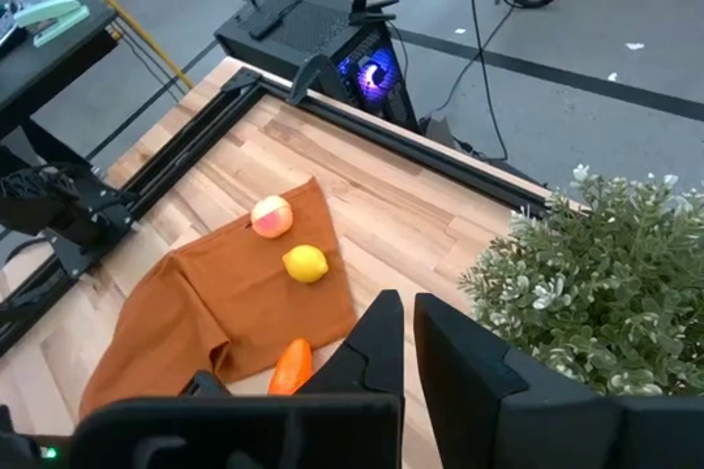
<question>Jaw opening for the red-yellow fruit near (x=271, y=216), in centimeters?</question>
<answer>About 5.2 cm</answer>
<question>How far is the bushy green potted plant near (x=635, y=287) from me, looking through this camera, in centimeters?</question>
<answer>About 20.5 cm</answer>
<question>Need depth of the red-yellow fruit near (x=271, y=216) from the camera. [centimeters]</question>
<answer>About 53.3 cm</answer>
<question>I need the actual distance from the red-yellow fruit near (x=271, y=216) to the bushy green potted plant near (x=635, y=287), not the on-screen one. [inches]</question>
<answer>About 16.2 in</answer>
